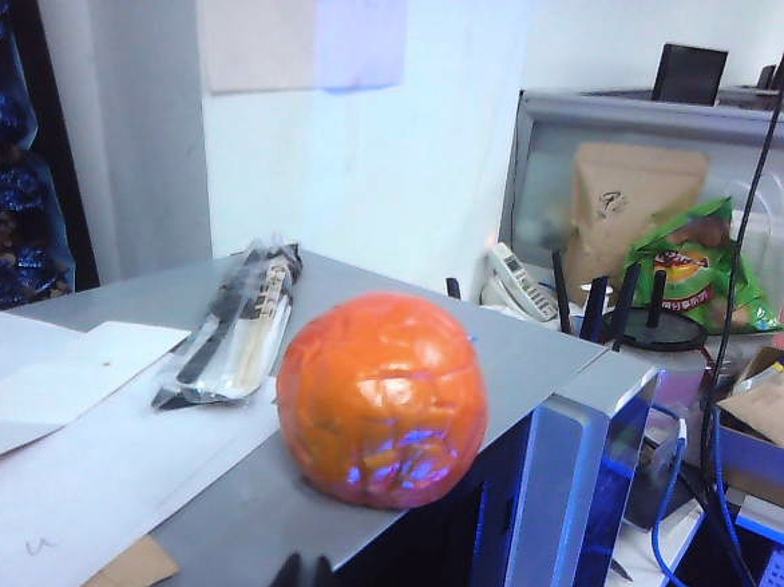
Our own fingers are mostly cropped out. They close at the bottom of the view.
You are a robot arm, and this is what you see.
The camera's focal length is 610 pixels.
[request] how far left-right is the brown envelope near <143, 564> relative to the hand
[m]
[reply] left 0.061 m
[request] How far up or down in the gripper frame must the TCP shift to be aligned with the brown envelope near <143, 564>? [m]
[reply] down 0.080 m
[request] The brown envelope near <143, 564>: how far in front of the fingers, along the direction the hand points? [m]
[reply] about 0.065 m
